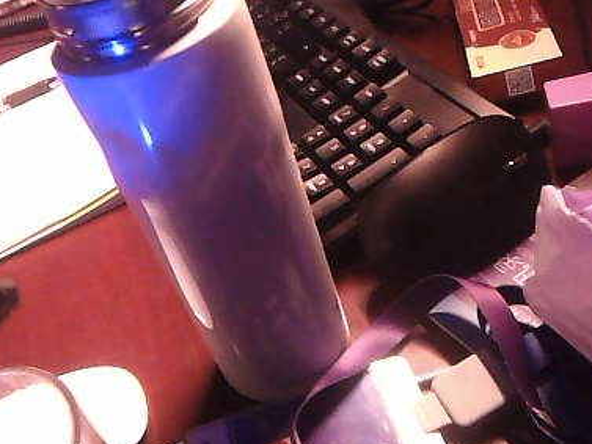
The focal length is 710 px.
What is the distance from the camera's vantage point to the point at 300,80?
0.468 m

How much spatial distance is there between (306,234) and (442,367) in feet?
0.294

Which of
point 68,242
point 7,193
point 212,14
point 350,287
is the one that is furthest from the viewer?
point 7,193

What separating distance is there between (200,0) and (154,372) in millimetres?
206

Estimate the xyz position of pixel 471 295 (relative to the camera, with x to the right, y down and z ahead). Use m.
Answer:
(0.074, 0.031, 0.306)

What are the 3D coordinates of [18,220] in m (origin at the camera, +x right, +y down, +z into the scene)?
(-0.192, -0.001, 0.482)

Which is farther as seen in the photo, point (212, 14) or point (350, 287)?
point (350, 287)

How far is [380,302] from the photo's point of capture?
351 millimetres

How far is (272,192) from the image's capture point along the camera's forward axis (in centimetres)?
25.8

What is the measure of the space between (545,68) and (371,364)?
221 millimetres

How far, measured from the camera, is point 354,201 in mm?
377

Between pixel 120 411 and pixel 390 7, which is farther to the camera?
pixel 390 7

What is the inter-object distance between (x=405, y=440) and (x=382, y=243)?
0.300 feet

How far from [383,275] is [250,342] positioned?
0.088 metres

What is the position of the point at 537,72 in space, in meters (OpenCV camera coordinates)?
(0.141, -0.087, 0.435)

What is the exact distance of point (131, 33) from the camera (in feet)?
0.687

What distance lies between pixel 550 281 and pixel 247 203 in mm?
116

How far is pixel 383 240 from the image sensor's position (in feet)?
1.106

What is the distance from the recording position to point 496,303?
0.303 meters

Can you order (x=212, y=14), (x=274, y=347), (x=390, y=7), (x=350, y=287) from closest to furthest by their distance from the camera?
(x=212, y=14) → (x=274, y=347) → (x=350, y=287) → (x=390, y=7)

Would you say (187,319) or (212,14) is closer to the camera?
(212,14)

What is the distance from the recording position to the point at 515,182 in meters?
0.346

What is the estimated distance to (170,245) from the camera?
26.3cm
